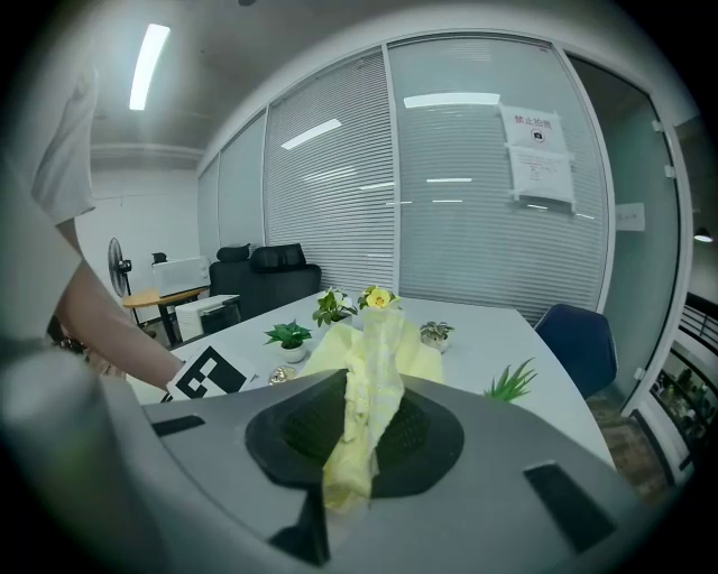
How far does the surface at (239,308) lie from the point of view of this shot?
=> Approximately 95.3 centimetres
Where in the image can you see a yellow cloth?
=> (366,380)
